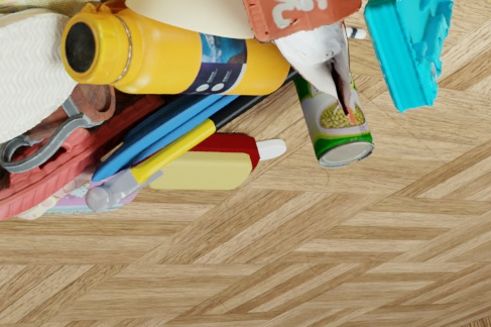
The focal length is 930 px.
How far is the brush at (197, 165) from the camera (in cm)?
120.3
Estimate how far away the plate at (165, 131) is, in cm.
103.3
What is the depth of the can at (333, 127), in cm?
105.7
